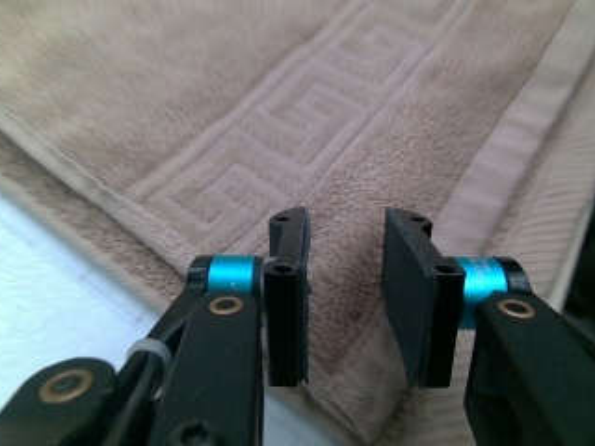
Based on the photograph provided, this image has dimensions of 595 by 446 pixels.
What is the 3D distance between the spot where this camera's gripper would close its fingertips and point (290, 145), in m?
0.054

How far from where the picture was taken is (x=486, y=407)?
0.231 feet

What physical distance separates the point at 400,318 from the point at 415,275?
0.044 ft

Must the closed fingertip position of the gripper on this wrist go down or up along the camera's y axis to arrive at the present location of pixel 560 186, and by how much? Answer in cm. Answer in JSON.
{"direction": "up", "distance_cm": 1.9}

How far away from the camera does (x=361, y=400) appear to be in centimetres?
8.9

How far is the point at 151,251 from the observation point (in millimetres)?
129

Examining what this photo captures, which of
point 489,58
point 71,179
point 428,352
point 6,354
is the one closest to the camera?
point 428,352

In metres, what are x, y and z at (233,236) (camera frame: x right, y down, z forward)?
(-0.021, 0.005, 0.131)

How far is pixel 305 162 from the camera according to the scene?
0.480 ft

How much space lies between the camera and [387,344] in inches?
3.78

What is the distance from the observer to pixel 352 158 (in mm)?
147

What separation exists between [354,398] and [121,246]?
0.086 metres

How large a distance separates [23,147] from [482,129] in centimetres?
17.4

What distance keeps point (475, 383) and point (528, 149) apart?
0.342 feet

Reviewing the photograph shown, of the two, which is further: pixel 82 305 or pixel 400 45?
pixel 400 45

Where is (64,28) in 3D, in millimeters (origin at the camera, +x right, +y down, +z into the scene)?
(-109, -91, 190)

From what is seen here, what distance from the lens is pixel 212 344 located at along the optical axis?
61 millimetres

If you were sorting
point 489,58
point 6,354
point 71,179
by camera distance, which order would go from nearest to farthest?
point 6,354 < point 71,179 < point 489,58

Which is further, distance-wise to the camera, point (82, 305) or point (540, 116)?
point (540, 116)

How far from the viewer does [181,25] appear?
0.190m

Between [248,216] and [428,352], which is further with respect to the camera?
[248,216]

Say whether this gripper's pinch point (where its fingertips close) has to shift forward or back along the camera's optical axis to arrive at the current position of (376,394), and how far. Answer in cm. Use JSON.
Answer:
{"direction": "back", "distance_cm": 2.3}

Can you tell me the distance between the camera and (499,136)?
0.490 feet

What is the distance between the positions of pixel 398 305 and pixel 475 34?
0.153 meters

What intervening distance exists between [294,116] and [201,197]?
1.96 inches

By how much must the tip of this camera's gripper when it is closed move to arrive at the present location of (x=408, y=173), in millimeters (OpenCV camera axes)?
(27, -25, 30)

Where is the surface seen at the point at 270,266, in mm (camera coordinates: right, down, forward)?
(-5, 8, 77)
